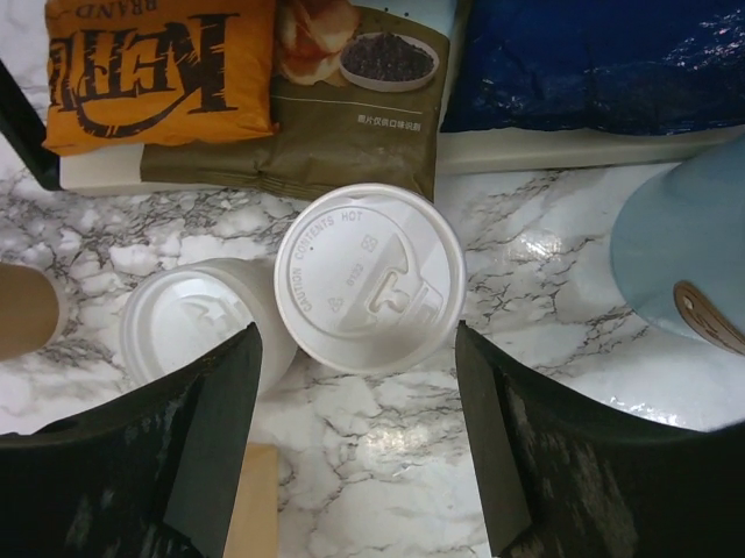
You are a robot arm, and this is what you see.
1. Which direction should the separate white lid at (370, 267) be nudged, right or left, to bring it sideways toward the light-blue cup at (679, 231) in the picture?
Right.
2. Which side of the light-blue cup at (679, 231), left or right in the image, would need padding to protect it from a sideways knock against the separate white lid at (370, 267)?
Left.
